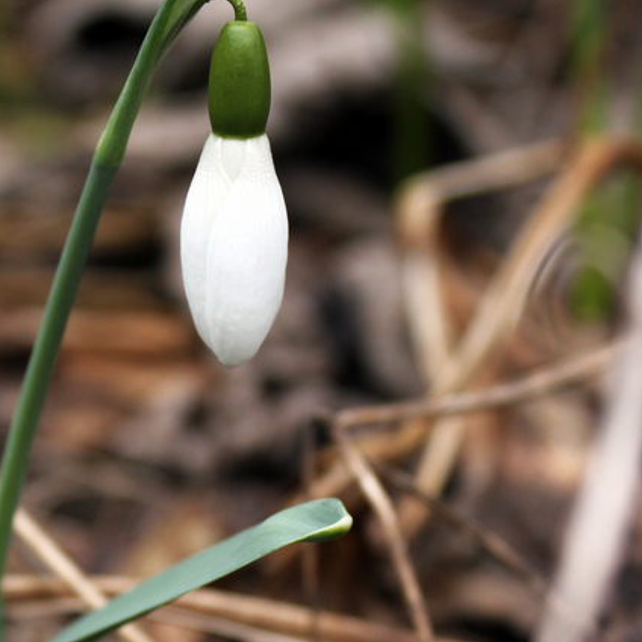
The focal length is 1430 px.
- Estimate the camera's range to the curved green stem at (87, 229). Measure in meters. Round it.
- 0.18 metres
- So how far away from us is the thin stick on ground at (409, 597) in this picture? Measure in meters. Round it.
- 0.22 metres
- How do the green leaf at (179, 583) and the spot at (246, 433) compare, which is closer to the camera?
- the green leaf at (179, 583)
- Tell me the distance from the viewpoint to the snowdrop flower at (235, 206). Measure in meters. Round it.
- 0.17 metres
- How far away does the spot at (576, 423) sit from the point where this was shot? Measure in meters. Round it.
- 0.31 metres
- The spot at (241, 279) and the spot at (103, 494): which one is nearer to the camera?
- the spot at (241, 279)
